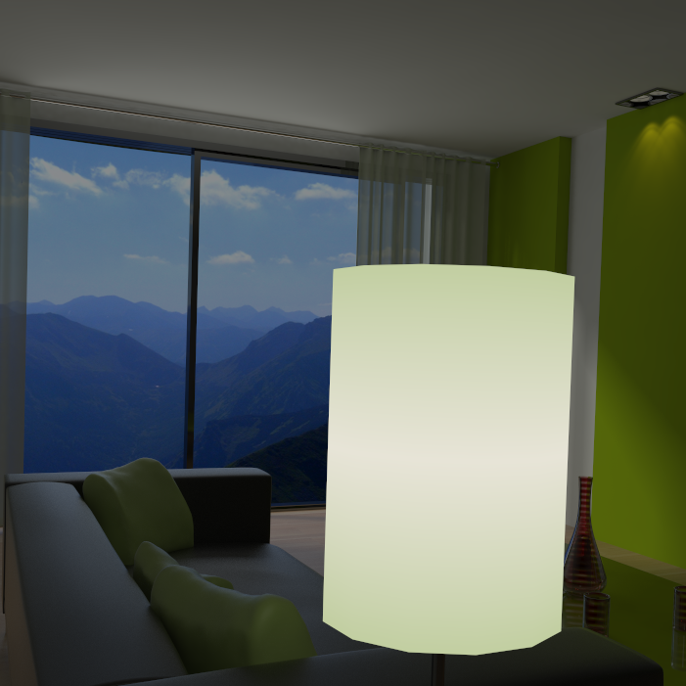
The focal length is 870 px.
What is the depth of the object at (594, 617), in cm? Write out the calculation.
Edges: (599, 592), (598, 633)
True span: about 11.9 cm
Apparent span = sqrt((599 - 598)^2 + (633 - 592)^2) = 41 px
Distance = focal length * true span / apparent span = 870 * 11.9 / 41 = 252.5 cm
